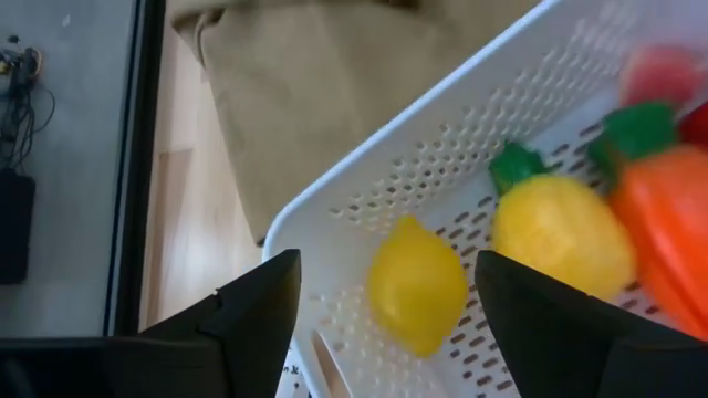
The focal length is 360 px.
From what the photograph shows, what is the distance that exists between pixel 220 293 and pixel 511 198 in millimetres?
119

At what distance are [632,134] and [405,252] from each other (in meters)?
0.101

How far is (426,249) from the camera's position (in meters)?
0.168

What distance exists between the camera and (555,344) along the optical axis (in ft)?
0.229

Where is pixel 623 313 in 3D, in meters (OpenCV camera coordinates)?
(0.050, 0.021, 0.066)

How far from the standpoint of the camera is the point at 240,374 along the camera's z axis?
0.065 metres

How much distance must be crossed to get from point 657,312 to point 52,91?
2.837 m

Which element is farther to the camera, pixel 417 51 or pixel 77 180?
pixel 77 180

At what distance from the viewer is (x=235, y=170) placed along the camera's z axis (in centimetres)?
25.3

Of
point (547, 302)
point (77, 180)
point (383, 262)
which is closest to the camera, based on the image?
point (547, 302)

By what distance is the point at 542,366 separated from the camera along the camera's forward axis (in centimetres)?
7.5

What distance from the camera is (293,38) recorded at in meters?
0.244

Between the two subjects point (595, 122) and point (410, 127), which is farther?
point (595, 122)

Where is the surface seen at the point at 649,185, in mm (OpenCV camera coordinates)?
(105, -6, 127)

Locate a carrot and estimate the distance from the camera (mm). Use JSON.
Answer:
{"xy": [664, 210], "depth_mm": 125}

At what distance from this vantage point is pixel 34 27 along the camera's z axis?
2.355m

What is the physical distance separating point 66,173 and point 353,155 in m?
2.332

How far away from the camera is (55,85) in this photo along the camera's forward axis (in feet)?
6.885
